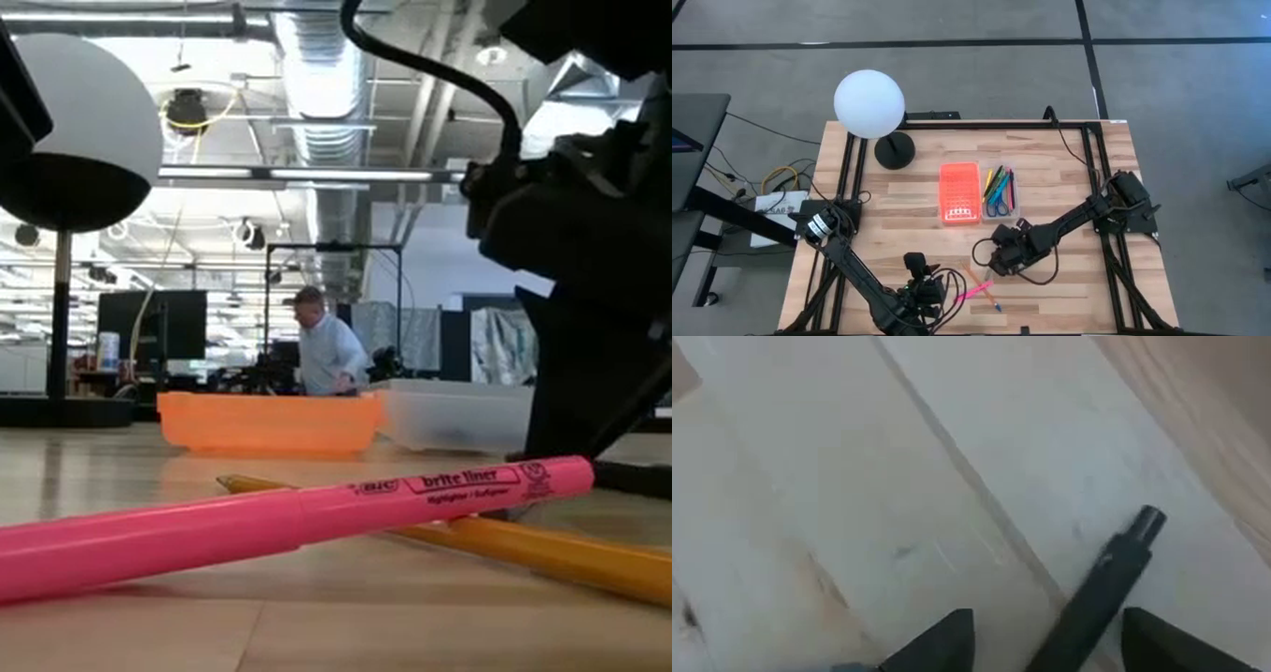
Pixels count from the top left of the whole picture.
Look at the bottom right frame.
- the black pen at 1078,630 offset left or right: 6mm to the right
